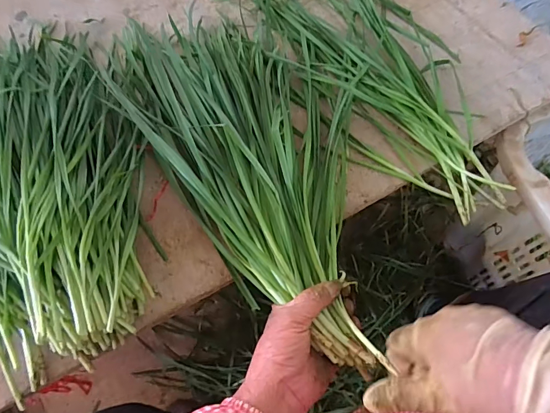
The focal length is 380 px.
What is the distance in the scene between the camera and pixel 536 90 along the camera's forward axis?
45.9cm

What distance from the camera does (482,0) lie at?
0.528m

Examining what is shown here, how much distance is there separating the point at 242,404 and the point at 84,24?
0.555 meters

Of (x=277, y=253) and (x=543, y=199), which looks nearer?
(x=277, y=253)

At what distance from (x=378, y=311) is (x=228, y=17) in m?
0.516

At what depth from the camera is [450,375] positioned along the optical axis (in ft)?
0.805

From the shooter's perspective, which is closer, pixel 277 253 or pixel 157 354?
pixel 277 253

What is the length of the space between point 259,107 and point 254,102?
0.011m

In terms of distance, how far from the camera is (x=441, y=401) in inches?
9.78

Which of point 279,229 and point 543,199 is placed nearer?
point 279,229

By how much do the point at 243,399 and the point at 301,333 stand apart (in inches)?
2.62

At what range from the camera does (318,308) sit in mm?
316

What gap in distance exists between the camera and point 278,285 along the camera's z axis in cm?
34.2

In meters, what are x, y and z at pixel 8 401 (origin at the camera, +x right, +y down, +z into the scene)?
(-0.242, 0.177, 0.348)

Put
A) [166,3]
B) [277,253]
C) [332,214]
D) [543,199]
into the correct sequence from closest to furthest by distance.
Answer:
[277,253]
[332,214]
[543,199]
[166,3]

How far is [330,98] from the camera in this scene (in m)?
0.461

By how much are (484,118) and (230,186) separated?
308 millimetres

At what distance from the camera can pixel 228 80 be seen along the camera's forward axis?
474 mm

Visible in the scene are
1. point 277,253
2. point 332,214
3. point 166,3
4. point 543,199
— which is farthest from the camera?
point 166,3

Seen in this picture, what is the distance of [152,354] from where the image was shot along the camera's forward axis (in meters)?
0.705

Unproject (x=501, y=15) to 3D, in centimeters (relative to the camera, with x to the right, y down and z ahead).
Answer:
(30.5, -25.7, 51.6)

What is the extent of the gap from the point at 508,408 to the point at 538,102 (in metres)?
0.377

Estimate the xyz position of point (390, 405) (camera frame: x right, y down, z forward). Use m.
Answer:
(0.082, 0.141, 0.271)
